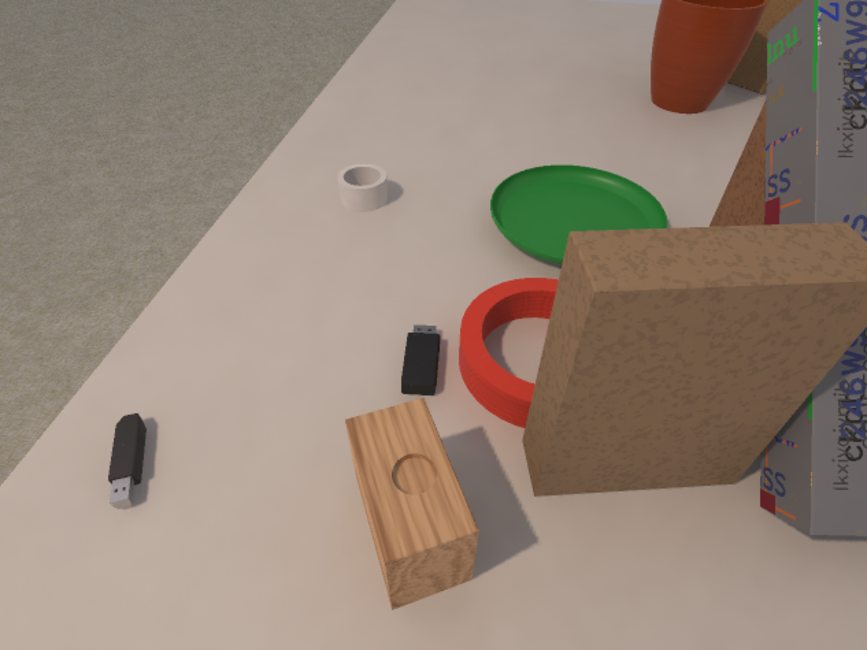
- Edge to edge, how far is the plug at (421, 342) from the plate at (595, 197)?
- 9.7 centimeters.
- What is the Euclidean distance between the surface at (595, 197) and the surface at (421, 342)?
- 22.4 centimeters.
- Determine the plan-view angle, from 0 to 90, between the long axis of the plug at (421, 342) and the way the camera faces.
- 4 degrees.
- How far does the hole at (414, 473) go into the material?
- 0.3 centimeters.
